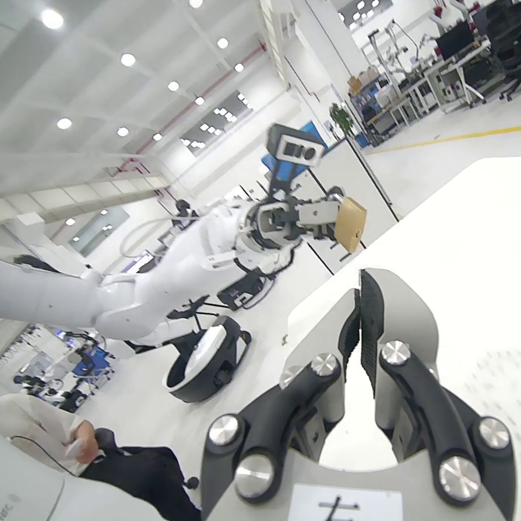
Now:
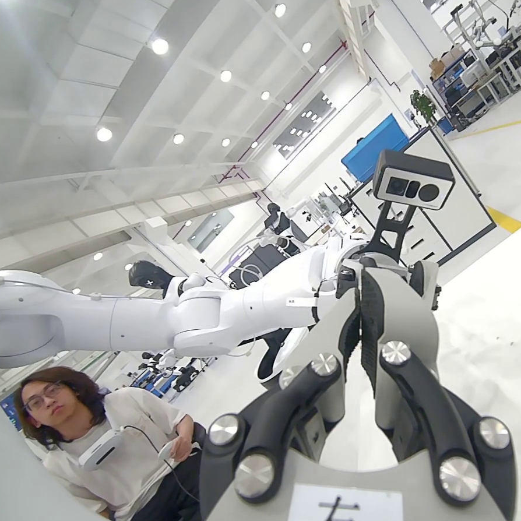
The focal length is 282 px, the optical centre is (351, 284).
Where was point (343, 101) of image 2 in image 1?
[261, 103]
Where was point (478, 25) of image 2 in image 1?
[392, 51]
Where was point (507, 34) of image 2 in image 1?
[416, 63]
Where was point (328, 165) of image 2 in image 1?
[243, 166]
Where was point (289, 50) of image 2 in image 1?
[204, 43]
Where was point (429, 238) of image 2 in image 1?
hidden
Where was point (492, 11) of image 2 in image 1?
[405, 41]
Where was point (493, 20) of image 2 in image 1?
[405, 49]
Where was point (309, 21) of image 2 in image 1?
[232, 17]
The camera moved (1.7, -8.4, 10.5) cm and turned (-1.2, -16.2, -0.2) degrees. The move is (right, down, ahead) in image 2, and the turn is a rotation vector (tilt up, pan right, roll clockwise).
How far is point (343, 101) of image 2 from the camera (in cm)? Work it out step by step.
Match in image 1: (261, 103)
Lens distortion: small
Without the rotation = (261, 103) rotated by (1.2, 16.2, 0.2) degrees = (344, 103)
Disparity in y = 103 − 101 = 2 px, too small to triangulate
Depth ≈ 592.7 cm
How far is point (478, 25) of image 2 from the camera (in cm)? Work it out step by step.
Match in image 1: (392, 51)
Lens distortion: too large to triangulate
Depth ≈ 480.8 cm
